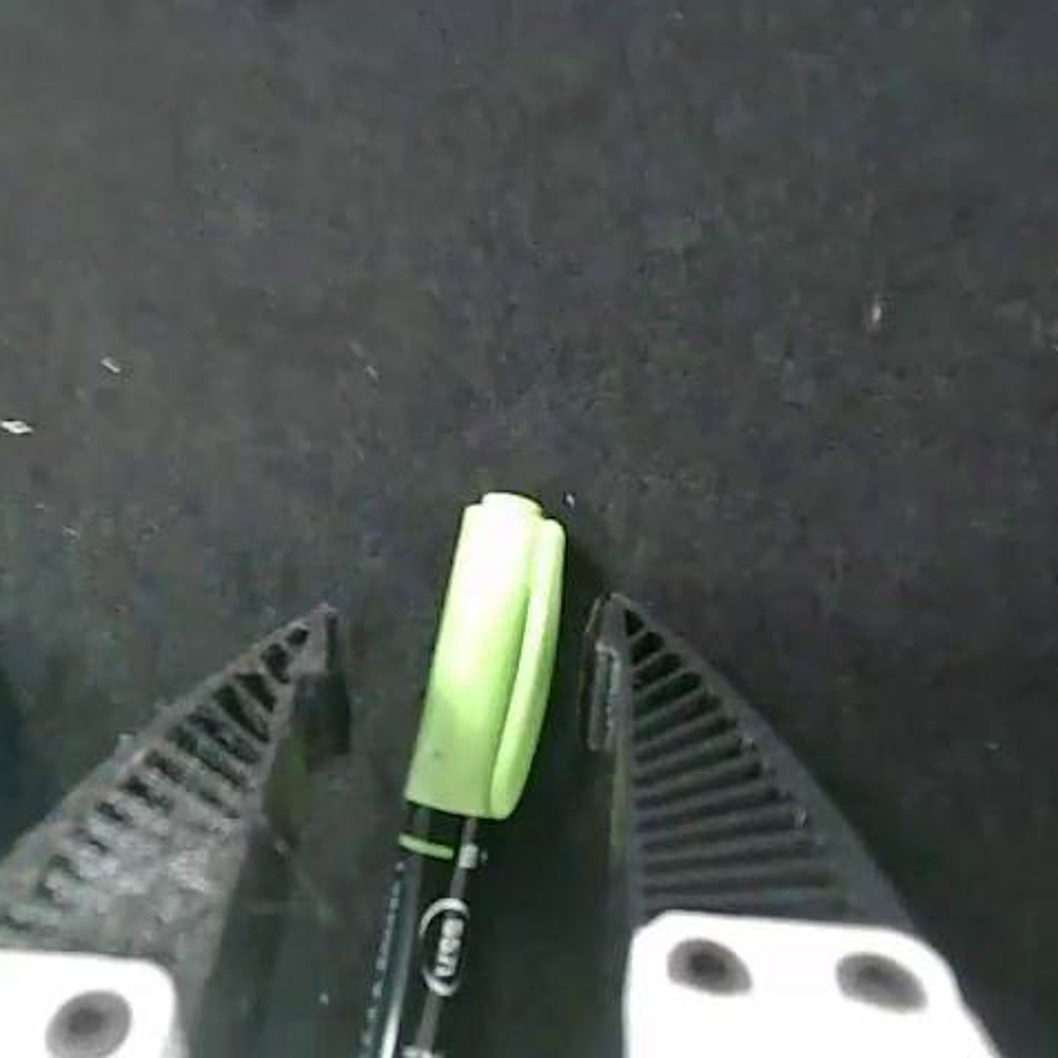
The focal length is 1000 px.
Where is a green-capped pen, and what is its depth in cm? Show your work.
Position in the image: (493, 653)
Edge pixels: (411, 770), (520, 793)
Size in the image = sqrt((520 - 411)^2 + (793 - 770)^2) = 111 px
Actual size: about 1.5 cm
Distance from the camera = focal length * actual size / size in the image = 1000 * 1.5 / 111 = 13.5 cm
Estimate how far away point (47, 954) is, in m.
0.078
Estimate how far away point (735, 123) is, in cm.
15.0
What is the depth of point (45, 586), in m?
0.175
